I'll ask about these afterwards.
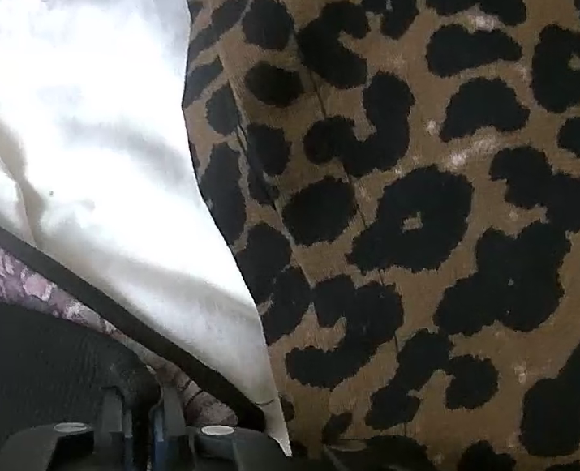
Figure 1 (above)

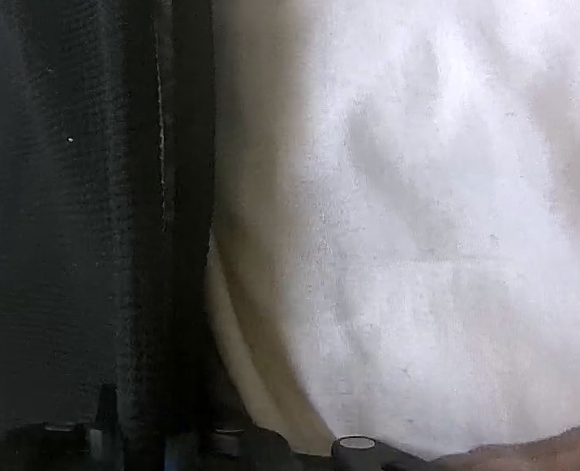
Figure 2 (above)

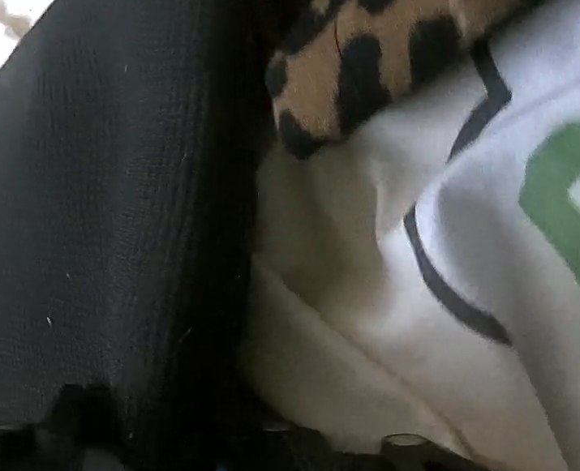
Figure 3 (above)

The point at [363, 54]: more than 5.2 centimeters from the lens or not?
yes
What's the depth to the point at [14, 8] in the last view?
~26.0 centimeters
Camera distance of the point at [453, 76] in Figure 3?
~11.5 centimeters
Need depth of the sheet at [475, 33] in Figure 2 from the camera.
~10.1 centimeters
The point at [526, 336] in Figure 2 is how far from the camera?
~9.5 centimeters
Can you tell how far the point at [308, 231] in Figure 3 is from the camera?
~13.0 centimeters
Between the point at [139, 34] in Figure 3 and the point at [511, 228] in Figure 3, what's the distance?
~8.5 centimeters
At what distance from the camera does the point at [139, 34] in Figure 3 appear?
~12.4 centimeters
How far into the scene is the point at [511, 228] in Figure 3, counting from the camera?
~10.6 centimeters
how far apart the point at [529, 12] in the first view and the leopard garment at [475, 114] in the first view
~3.0 centimeters
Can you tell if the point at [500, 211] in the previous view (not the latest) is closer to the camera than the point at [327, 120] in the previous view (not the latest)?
yes
